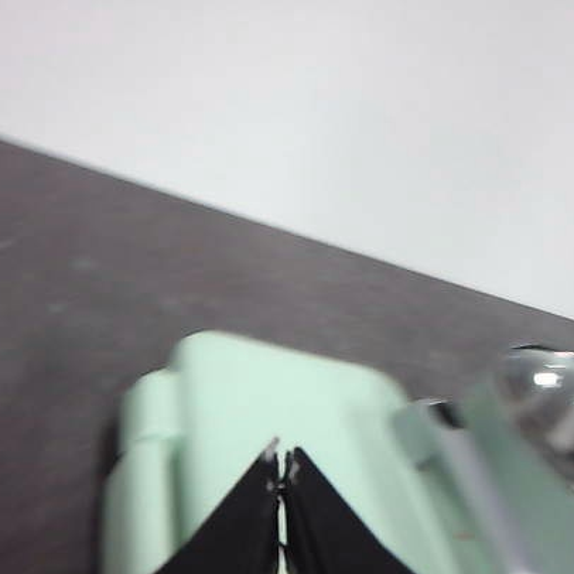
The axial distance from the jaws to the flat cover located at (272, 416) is 8 inches.
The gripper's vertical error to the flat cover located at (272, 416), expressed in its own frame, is 4 inches down.
